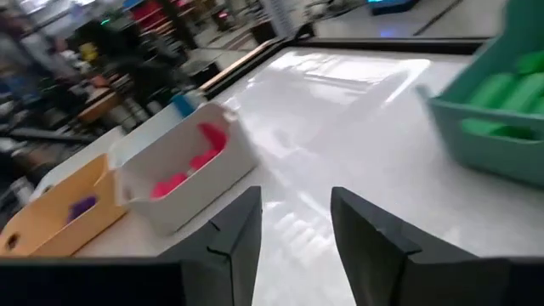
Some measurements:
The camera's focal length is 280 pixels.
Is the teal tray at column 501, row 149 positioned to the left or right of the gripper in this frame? Right.
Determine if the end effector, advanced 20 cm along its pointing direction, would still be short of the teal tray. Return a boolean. False
